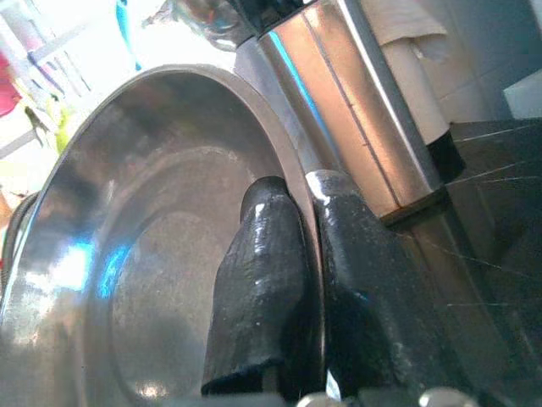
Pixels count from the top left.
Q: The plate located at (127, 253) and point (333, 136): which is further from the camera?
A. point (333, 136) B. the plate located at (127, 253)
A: A
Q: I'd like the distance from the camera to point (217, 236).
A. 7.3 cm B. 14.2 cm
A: B
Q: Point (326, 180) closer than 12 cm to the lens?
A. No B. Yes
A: B
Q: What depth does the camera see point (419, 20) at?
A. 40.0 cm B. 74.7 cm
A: A
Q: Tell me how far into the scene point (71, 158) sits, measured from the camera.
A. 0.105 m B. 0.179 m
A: B
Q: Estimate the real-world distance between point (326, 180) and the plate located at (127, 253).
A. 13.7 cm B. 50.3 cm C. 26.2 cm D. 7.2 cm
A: A
